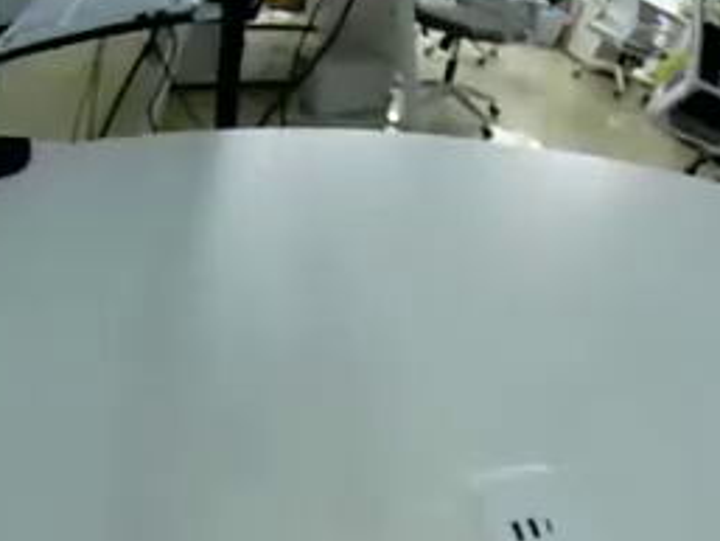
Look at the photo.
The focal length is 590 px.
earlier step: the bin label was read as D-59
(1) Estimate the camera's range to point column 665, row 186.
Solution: Looks like 0.70 m.
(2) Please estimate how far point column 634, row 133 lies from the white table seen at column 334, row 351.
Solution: About 3.34 m, straight-line.
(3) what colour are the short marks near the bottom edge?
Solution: they're black.
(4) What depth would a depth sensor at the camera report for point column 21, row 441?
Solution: That's 0.30 m.
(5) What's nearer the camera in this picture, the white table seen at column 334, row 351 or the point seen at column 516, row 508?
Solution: The point seen at column 516, row 508 is in front.
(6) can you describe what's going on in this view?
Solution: a big, mostly empty pale surface fills most of the view, with a small whitish thing with dark marks near the bottom edge. behind it there's a room with office chairs on wheels, some cables and other furniture. the picture is pretty blurry.
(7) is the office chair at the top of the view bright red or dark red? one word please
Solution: grey
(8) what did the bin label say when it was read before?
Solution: it said D-59
